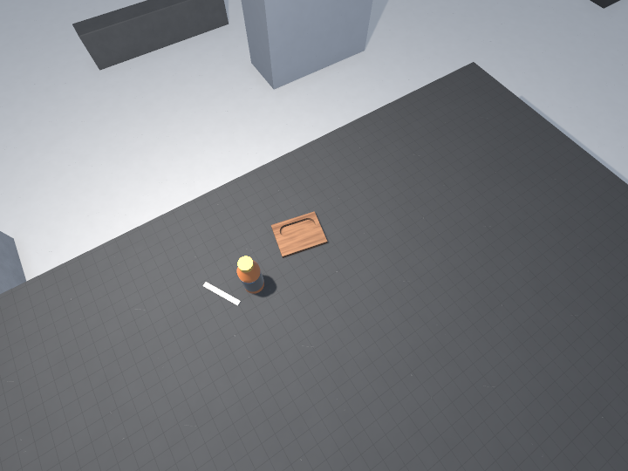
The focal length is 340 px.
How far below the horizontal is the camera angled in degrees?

64

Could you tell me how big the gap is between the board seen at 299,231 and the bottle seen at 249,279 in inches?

2.6

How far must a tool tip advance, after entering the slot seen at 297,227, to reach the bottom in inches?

0.4

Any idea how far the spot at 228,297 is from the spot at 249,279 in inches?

4.2

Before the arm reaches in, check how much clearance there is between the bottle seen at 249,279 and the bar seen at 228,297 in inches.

1.0

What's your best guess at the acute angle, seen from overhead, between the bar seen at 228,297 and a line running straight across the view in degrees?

28

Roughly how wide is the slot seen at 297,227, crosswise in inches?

1.3

